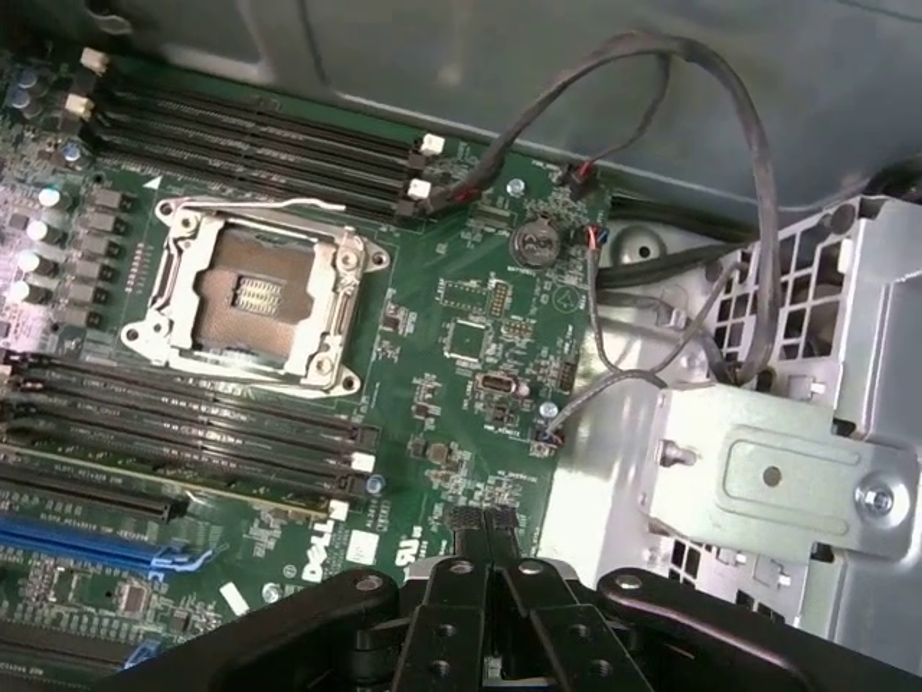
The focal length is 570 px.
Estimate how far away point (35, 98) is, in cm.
24.3
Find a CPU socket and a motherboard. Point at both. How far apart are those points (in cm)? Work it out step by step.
CPU socket: pixel (257, 284), depth: about 24.4 cm
Motherboard: pixel (270, 366), depth: about 24.1 cm
Gap in the image plane: about 3.6 cm
Depth gap = 24.4 - 24.1 = 0.3 cm
Total distance = sqrt(gap in the image plane^2 + depth gap^2) = sqrt(3.6^2 + 0.3^2) = 3.6 cm
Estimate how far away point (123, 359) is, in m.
0.239
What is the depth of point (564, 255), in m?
0.258
